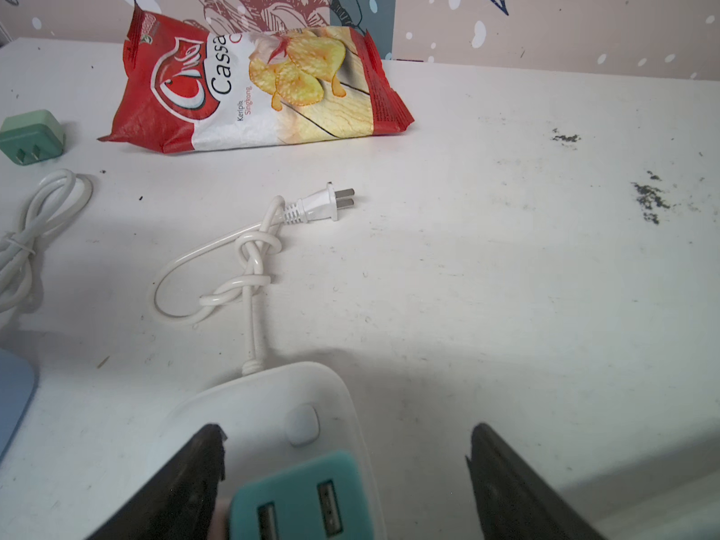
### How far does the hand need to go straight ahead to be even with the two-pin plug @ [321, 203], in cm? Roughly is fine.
18 centimeters

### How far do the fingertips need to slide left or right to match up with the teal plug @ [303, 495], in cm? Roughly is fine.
left by 1 centimeter

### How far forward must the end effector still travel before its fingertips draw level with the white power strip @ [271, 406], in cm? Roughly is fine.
4 centimeters

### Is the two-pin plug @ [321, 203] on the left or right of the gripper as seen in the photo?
left

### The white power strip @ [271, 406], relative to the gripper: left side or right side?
left

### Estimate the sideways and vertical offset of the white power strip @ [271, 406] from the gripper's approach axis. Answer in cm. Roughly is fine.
left by 3 centimeters / down by 4 centimeters

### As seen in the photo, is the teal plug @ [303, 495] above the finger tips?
no

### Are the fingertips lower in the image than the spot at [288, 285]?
yes

